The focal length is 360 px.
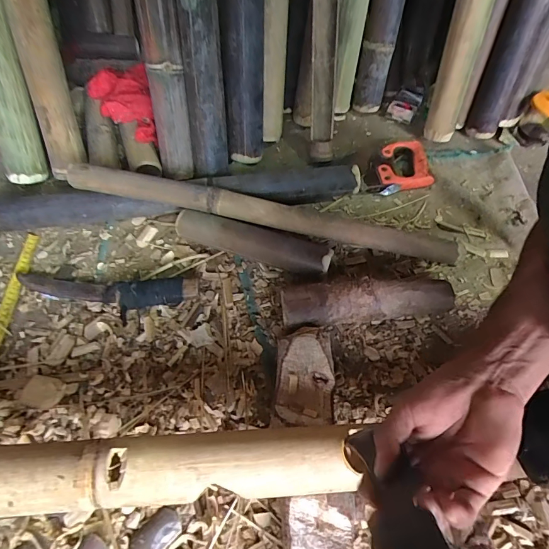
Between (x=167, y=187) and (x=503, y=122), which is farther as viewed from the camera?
(x=503, y=122)

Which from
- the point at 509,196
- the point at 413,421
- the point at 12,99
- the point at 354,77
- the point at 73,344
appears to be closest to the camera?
the point at 413,421

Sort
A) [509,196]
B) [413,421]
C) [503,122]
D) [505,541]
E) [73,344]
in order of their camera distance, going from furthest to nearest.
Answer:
[503,122]
[509,196]
[73,344]
[505,541]
[413,421]

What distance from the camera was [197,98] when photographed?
1.954 feet

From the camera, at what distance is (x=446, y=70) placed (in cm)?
72.3

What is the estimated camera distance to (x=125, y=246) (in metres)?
0.615

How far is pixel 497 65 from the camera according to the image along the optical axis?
0.712 meters

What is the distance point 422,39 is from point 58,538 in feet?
4.113

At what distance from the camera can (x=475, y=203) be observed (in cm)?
68.3

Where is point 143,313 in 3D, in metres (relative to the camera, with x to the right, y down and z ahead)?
(-0.204, 0.061, 0.556)

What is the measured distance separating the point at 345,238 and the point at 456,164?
0.348 metres

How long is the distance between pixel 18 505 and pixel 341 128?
82.7cm

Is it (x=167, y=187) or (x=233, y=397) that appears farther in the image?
(x=167, y=187)

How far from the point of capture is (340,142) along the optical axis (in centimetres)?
76.6

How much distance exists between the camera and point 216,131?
62.6cm

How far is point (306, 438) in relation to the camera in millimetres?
377

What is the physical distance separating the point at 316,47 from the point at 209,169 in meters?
0.311

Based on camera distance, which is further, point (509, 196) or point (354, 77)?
point (354, 77)

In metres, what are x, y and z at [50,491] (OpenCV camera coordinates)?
(-0.210, 0.204, 0.336)

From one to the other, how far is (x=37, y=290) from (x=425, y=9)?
1.074 metres

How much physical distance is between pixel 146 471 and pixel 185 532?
0.404 ft

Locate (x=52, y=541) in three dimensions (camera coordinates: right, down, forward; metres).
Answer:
(-0.248, 0.299, 0.399)

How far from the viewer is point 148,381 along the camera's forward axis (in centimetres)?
50.0
